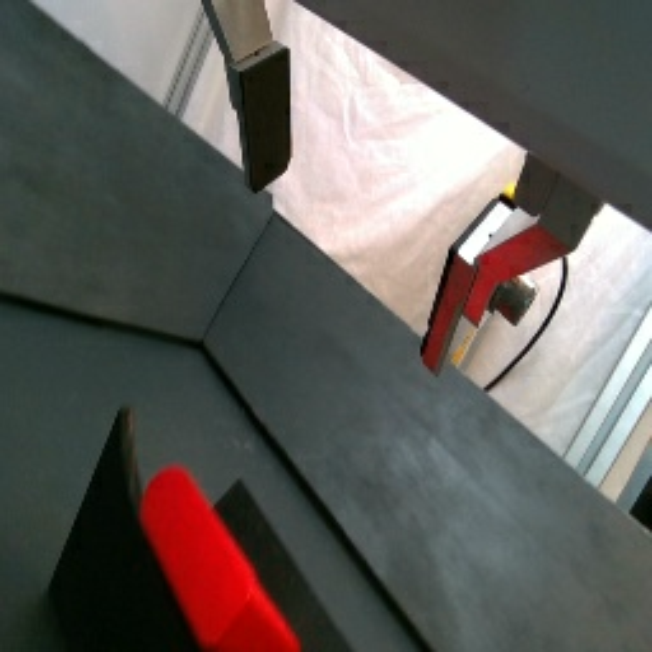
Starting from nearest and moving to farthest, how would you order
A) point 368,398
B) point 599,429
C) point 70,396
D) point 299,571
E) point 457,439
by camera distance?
point 299,571, point 70,396, point 457,439, point 368,398, point 599,429

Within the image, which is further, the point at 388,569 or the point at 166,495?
the point at 388,569

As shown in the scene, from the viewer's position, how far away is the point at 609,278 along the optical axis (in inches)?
18.86

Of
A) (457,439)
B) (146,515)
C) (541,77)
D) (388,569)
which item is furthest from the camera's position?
(457,439)

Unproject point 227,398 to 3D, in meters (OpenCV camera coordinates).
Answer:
(-0.098, 0.057, 0.430)

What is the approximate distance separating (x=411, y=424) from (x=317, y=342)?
13.0 centimetres

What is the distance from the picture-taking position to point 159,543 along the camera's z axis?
13.9cm

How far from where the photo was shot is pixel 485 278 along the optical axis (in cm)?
10.4

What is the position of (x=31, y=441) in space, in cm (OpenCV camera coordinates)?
(-16.9, 5.0, 23.2)

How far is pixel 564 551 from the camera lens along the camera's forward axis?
13.37 inches

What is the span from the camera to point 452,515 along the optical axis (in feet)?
1.169

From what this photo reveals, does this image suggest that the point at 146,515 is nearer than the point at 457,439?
Yes

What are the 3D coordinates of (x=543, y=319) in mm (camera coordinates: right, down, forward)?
(287, -9, 506)

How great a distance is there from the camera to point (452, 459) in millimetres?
387

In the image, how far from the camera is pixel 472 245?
0.351 ft

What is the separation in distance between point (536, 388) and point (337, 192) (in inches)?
14.15

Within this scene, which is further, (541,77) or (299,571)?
(299,571)

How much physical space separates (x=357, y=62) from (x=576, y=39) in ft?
2.294

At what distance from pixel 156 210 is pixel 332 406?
9.89 inches

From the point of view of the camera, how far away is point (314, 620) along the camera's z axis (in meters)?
0.214

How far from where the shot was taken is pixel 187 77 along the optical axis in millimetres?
910

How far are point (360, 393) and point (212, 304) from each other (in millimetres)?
201

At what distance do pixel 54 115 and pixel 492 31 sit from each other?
0.409 m
